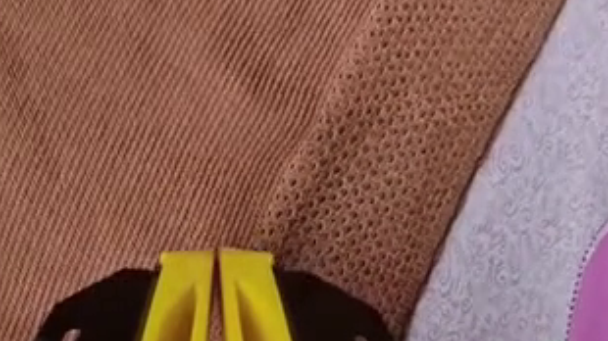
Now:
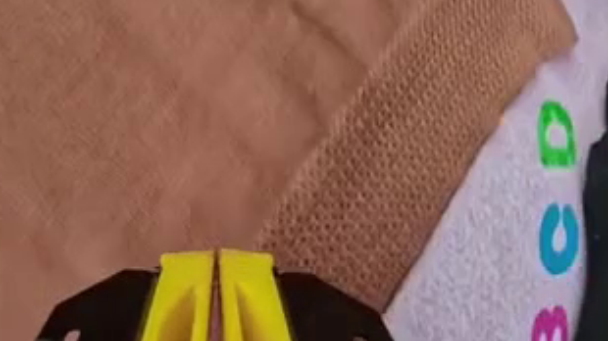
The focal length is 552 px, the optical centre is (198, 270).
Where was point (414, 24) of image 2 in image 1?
out of view
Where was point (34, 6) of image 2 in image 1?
out of view
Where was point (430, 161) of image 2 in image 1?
out of view
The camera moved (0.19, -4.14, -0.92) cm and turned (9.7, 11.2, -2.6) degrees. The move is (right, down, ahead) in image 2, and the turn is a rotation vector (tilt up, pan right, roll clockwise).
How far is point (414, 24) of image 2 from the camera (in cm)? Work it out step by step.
In image 1: out of view, so can't triangulate
Estimated depth ~ 23.5 cm
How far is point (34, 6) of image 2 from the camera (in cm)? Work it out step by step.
In image 1: out of view, so can't triangulate
Estimated depth ~ 18.2 cm
